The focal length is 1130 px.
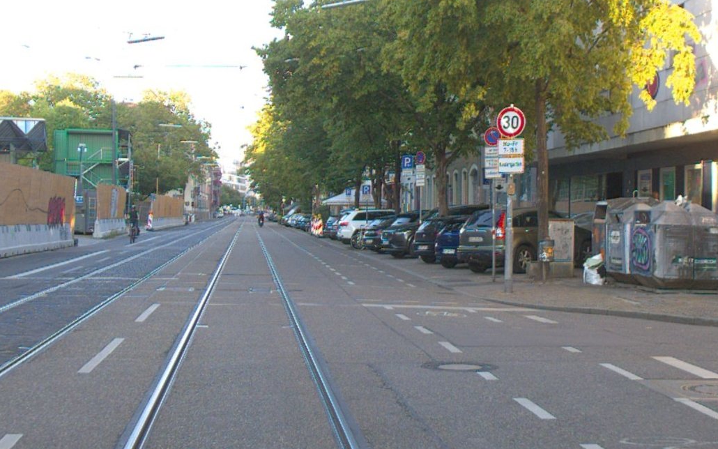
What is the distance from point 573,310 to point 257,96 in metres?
51.4

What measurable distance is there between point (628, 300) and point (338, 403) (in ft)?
37.3

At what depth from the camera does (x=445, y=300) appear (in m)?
21.0

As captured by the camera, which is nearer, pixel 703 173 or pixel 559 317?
pixel 559 317

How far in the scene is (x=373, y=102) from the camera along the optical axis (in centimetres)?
4250

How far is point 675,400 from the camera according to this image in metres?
9.43

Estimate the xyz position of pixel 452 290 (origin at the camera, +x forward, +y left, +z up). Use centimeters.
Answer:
(2437, -201, -135)

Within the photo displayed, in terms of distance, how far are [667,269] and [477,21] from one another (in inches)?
243

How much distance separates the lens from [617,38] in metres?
23.6

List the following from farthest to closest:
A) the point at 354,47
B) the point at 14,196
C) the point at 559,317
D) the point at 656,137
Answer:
the point at 14,196
the point at 354,47
the point at 656,137
the point at 559,317

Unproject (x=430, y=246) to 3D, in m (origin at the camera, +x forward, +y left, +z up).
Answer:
(35.31, -2.23, -0.66)

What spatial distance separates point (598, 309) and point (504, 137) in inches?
319

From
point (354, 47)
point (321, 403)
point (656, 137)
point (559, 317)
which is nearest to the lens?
point (321, 403)

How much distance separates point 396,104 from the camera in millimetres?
37593

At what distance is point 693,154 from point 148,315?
17.2 meters

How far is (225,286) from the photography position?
2324 centimetres

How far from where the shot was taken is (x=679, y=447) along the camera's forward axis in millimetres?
7521

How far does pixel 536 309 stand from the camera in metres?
19.2

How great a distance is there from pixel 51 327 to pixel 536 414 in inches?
317

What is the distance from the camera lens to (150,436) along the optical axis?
786 cm

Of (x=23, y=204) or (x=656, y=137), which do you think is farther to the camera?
(x=23, y=204)

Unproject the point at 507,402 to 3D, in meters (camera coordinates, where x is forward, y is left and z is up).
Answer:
(9.33, -1.23, -1.40)

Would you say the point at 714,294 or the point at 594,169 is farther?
the point at 594,169
